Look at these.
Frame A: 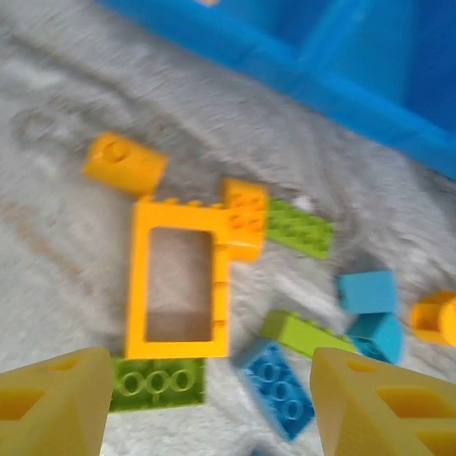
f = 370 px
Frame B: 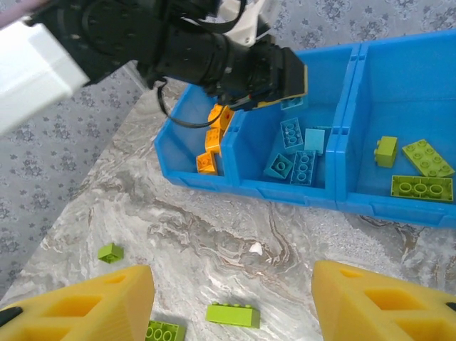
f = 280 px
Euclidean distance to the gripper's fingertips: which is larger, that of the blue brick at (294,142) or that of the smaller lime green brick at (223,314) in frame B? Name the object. The blue brick
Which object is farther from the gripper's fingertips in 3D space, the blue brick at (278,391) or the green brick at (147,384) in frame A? The blue brick
